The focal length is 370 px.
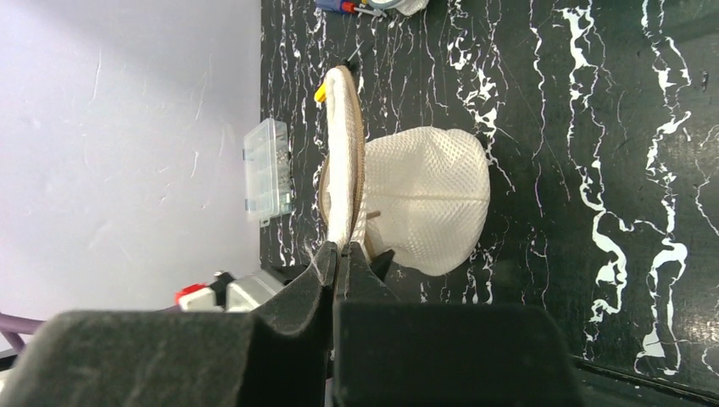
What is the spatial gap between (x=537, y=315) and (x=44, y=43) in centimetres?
90.0

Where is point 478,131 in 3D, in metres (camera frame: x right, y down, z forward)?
(0.135, -0.087, 0.420)

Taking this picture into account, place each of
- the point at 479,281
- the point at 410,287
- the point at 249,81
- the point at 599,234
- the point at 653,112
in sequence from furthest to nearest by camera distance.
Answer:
1. the point at 249,81
2. the point at 410,287
3. the point at 479,281
4. the point at 599,234
5. the point at 653,112

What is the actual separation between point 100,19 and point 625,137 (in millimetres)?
884

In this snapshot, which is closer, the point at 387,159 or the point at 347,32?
the point at 387,159

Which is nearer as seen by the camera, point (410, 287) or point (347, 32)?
point (410, 287)

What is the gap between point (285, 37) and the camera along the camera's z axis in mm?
790

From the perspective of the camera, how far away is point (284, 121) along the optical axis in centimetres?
78.7

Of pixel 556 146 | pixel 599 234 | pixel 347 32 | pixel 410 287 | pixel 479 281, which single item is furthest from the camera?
pixel 347 32

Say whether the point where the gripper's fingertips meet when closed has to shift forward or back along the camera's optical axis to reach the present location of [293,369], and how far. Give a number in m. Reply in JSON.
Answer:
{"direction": "back", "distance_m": 0.097}

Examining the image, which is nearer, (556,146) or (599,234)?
(599,234)

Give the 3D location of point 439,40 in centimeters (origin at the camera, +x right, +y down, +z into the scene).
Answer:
(10.1, -21.3, 46.6)

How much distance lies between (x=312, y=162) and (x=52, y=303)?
0.523m

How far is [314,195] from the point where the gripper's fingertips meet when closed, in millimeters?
545

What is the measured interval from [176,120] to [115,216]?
9.15 inches

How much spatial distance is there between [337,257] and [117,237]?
2.454ft

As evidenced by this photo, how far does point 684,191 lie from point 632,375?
0.155 m

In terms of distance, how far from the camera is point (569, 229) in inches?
13.47

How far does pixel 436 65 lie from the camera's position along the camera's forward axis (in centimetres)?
47.0

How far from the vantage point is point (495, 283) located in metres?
0.400

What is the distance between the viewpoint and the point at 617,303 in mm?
311

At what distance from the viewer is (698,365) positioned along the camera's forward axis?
272mm

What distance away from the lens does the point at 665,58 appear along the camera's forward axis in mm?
289

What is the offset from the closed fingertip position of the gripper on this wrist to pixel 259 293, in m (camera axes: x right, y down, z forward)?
(-0.058, 0.039, 0.090)

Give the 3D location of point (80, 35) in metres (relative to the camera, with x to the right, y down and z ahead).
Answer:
(-0.526, -0.324, 0.685)

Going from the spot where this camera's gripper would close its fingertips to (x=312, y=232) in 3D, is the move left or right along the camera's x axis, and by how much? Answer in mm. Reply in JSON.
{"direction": "left", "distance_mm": 82}

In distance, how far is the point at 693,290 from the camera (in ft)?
0.899
